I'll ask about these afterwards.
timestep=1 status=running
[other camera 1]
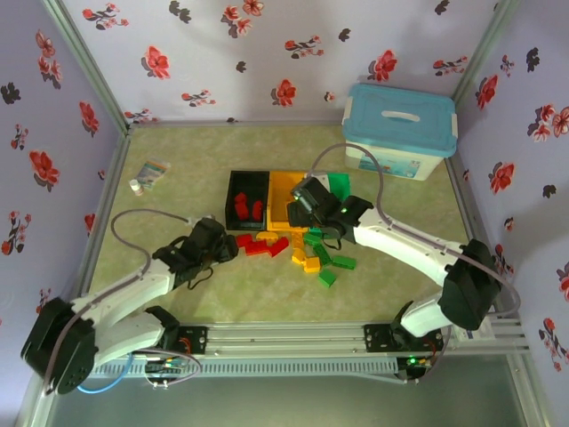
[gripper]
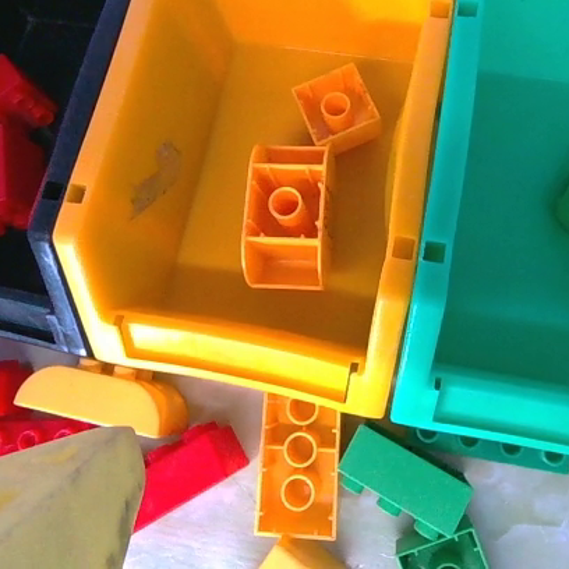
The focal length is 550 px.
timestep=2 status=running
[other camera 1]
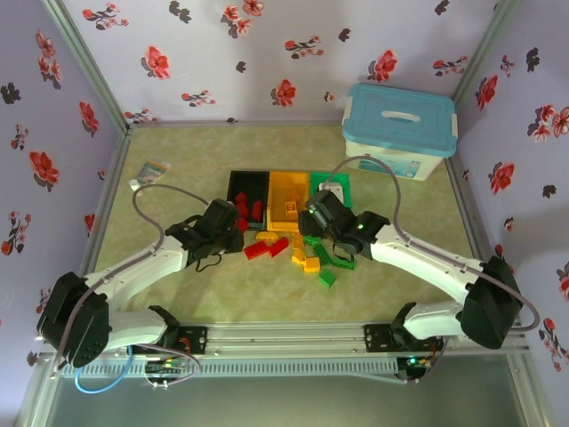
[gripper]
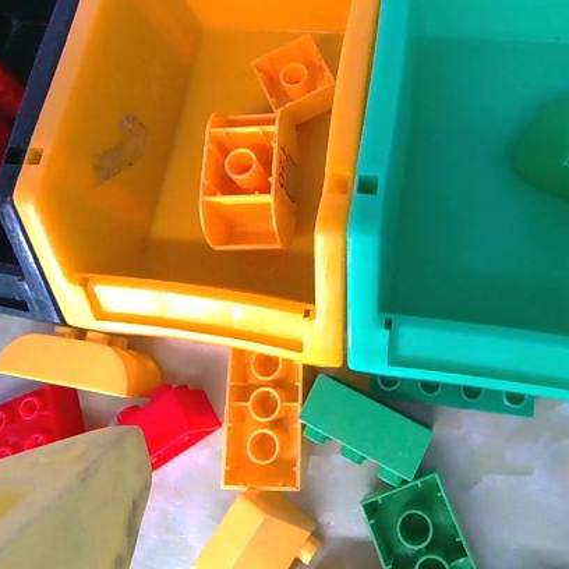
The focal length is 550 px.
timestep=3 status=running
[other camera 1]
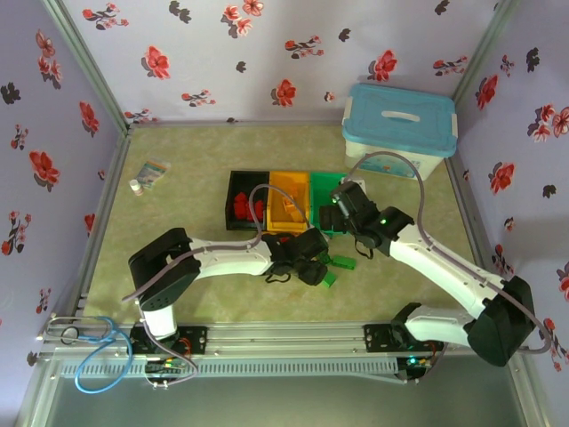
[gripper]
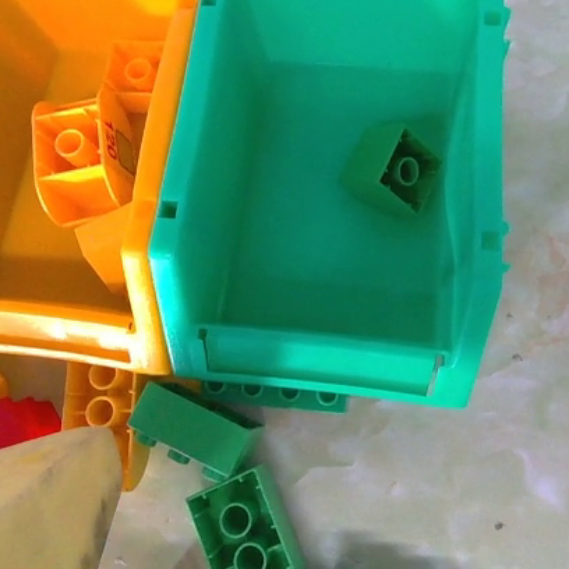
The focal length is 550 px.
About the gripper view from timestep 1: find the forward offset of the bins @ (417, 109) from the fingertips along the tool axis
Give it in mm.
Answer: 117 mm
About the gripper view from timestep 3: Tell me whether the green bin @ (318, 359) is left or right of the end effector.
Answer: left
